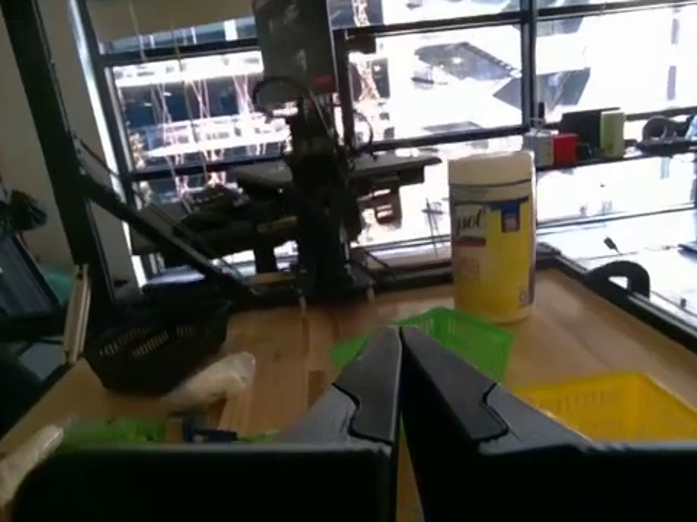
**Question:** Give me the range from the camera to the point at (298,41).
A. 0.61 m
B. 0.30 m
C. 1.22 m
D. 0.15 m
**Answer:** C

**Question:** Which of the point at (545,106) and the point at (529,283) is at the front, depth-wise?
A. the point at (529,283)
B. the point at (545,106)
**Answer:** A

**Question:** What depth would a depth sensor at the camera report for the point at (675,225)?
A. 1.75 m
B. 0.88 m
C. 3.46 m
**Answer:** C

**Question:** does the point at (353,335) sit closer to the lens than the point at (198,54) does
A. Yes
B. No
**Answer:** A

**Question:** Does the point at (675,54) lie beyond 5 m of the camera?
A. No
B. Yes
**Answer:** A

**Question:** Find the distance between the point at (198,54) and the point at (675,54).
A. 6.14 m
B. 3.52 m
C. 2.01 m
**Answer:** B

